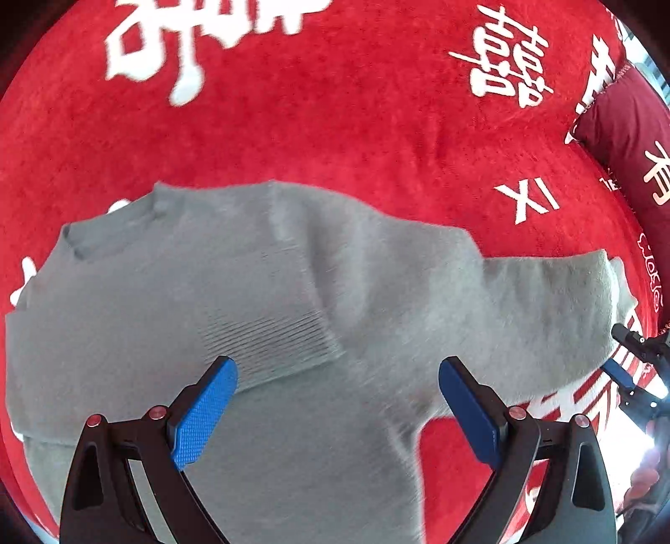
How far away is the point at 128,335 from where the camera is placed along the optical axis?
5.13 inches

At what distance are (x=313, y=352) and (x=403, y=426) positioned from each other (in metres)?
0.067

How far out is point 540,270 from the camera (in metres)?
0.182

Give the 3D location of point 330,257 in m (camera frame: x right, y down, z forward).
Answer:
(-0.002, -0.014, 0.157)

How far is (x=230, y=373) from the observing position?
104mm

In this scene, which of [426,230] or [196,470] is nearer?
[196,470]

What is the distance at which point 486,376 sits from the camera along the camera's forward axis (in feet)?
0.477

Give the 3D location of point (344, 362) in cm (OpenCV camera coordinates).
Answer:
(0.6, 4.5, 13.6)

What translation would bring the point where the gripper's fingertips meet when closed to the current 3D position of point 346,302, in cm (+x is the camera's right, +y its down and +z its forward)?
(0.7, -2.2, 1.8)

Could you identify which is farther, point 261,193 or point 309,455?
point 261,193

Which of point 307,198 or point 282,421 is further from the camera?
point 307,198

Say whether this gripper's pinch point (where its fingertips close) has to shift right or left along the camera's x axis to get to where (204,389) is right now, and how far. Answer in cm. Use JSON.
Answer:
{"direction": "left", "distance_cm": 4.8}

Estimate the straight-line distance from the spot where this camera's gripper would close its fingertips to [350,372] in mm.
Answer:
18

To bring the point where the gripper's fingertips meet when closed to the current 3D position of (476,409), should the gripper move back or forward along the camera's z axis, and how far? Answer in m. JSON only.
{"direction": "back", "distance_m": 0.058}

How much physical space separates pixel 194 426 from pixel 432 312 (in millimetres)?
140

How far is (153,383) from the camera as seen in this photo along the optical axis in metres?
0.122

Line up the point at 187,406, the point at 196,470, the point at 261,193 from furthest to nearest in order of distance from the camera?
the point at 261,193
the point at 196,470
the point at 187,406

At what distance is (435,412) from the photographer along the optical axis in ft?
0.432

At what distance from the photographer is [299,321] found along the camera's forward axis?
0.143 m

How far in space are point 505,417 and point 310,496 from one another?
0.111 metres

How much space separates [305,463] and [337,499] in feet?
0.098

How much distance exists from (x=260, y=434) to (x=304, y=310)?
76 millimetres

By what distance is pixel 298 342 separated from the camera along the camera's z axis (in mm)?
139

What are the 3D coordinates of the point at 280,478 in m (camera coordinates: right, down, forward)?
(-0.030, 0.109, 0.109)

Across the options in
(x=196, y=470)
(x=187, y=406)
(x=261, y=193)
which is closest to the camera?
(x=187, y=406)

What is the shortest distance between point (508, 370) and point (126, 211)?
33.1cm

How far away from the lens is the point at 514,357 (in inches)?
6.03
